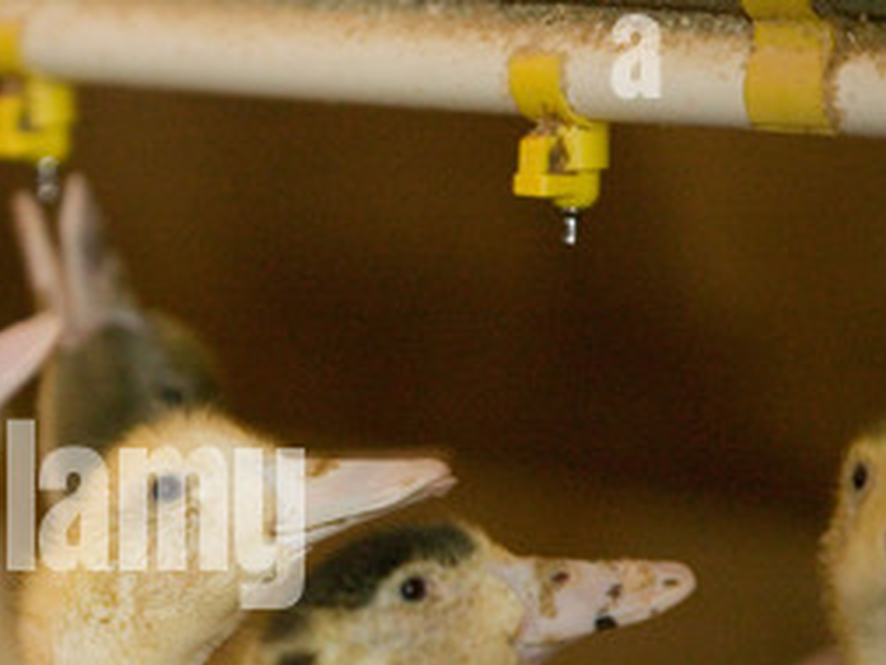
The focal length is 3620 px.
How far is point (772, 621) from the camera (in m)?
1.909
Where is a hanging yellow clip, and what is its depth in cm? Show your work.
Position in the image: (555, 141)
Endpoints: (534, 57), (576, 239)
Span in pixels = sqrt((576 - 534)^2 + (239 - 57)^2) = 187 px
Actual span ≈ 7.0 cm
Depth = focal length * actual span / span in pixels = 3620 * 7.0 / 187 = 135.5 cm
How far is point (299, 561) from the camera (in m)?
1.385
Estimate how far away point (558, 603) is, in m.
1.393
